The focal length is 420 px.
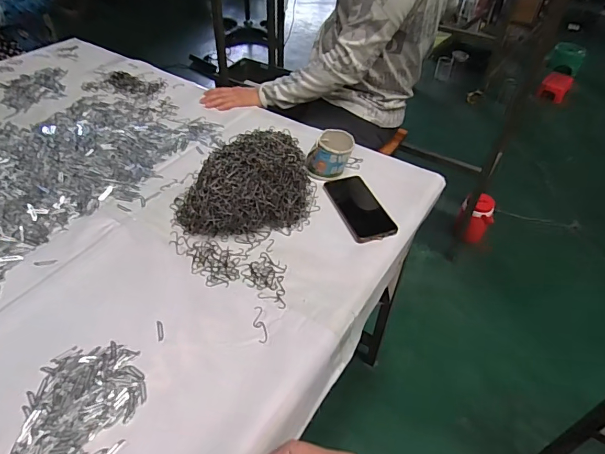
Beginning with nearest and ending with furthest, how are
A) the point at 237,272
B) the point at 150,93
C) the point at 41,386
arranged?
the point at 41,386 → the point at 237,272 → the point at 150,93

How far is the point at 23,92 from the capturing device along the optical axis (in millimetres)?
1084

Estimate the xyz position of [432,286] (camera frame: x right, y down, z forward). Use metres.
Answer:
(0.553, 0.253, 1.767)

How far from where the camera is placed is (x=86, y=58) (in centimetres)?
124.3

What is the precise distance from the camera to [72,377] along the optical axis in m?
0.52

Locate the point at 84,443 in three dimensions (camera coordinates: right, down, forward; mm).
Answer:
(-246, 245, 474)

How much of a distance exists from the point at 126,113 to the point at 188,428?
0.79 m

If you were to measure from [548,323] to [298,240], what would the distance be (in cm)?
121.4

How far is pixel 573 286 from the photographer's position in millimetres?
1746

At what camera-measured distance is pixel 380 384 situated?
1.36m

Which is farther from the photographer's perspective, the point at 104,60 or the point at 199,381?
the point at 104,60

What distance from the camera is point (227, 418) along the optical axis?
504 millimetres

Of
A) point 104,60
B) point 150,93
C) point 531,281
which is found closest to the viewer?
point 150,93

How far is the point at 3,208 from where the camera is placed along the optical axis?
72.5 cm

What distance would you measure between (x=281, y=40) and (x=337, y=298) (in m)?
2.43

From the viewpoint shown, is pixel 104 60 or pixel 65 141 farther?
pixel 104 60

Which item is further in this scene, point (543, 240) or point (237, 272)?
point (543, 240)

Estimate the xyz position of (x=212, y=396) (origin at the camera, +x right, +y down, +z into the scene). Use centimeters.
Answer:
(-11.3, 21.3, 52.5)

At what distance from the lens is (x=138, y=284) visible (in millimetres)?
640

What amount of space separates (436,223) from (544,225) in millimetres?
587

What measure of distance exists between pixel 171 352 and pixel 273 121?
624 millimetres

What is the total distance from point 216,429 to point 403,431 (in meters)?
0.99

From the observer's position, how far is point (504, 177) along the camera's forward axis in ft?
6.95
